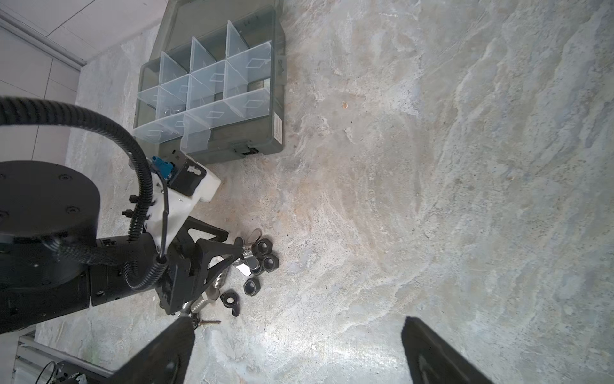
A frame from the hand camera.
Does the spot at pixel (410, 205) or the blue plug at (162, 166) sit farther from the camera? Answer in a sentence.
Comparing how far the spot at pixel (410, 205) and the blue plug at (162, 166) are from the camera, the farther is the spot at pixel (410, 205).
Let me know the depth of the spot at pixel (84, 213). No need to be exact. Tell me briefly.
The spot at pixel (84, 213) sits 15 centimetres from the camera.
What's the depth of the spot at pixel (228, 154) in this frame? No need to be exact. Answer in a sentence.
In this image, the depth of the spot at pixel (228, 154) is roughly 33 centimetres.
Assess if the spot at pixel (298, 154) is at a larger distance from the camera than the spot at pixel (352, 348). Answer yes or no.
yes
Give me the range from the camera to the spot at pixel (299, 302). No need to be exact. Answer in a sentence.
In camera coordinates, the spot at pixel (299, 302) has a depth of 29 centimetres.
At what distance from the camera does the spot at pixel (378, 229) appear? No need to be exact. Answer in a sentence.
Relative to the camera, the spot at pixel (378, 229) sits at a depth of 26 centimetres.
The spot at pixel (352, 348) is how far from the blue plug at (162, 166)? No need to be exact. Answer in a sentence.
The blue plug at (162, 166) and the spot at pixel (352, 348) are 28 centimetres apart.
